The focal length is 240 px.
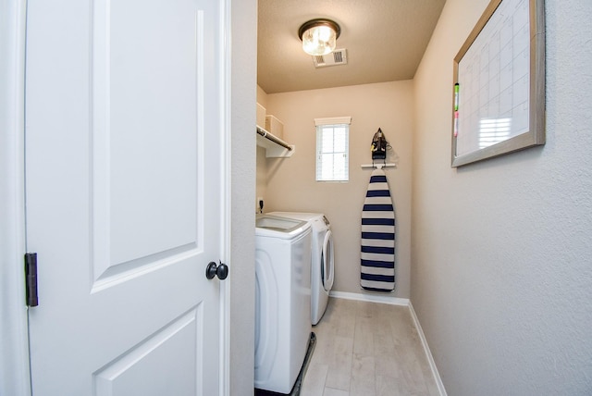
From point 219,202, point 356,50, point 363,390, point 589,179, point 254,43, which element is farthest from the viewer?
point 356,50

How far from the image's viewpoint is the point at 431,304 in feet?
5.90

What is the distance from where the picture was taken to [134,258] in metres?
0.61

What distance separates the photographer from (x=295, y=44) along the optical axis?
2.08 m

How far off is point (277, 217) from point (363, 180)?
50.3 inches

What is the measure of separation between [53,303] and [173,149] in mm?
447

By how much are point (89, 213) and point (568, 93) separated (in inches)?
45.3

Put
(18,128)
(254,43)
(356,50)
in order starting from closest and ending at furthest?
(18,128) < (254,43) < (356,50)

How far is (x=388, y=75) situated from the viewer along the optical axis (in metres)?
2.61

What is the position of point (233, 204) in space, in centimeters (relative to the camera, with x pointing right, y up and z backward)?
(-27, -3, -104)

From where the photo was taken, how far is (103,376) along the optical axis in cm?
54

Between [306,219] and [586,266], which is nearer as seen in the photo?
[586,266]

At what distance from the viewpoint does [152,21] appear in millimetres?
644

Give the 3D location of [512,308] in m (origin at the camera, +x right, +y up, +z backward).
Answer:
(0.73, -0.37, -0.81)

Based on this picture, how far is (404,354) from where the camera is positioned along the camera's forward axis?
1.88 metres

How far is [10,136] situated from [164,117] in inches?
13.3

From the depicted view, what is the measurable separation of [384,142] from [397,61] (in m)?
0.79

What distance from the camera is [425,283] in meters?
1.99

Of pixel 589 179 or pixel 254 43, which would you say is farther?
pixel 254 43

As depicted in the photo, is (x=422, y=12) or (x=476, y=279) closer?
(x=476, y=279)

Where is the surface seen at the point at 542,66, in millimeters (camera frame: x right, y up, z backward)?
(689, 368, -673)

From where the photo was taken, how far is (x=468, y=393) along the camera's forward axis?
3.70 ft

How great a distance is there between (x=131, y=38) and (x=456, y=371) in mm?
1935
